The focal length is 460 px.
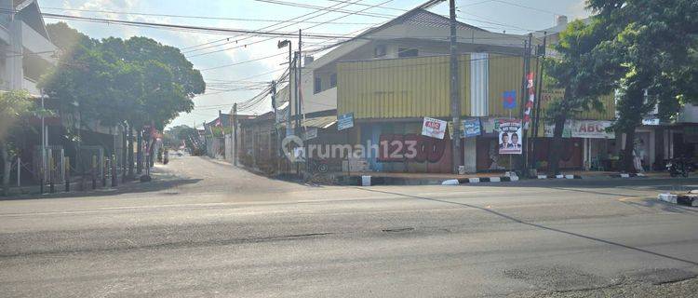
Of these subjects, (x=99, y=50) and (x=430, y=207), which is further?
(x=99, y=50)

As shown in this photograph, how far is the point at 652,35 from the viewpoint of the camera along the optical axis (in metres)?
16.4

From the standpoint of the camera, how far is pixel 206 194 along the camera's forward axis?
604 inches

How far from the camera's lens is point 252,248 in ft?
21.5

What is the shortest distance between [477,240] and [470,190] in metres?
8.19

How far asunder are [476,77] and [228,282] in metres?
20.9

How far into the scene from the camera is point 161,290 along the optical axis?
15.5 feet

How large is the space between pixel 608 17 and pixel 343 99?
12.9m

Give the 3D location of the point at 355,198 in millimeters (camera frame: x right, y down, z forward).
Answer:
(161, 1329, 12375)

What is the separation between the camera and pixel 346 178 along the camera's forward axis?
2123cm

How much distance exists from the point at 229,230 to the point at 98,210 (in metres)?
4.14

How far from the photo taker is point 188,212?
975cm

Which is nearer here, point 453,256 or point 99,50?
point 453,256

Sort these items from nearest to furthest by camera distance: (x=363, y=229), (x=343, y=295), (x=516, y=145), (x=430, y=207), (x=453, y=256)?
1. (x=343, y=295)
2. (x=453, y=256)
3. (x=363, y=229)
4. (x=430, y=207)
5. (x=516, y=145)

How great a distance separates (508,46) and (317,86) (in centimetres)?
1408

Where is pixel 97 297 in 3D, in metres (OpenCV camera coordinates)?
(-2.45, 1.45, 4.52)

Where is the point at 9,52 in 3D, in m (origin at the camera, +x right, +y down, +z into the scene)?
(-17.03, -4.84, 23.28)

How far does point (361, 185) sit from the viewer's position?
1970cm

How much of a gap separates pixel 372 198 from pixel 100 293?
8.41m

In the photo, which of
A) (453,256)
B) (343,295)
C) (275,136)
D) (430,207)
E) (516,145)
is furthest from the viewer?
(275,136)

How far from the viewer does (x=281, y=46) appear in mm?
26984

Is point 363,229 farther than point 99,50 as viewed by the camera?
No

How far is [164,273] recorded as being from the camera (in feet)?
17.5
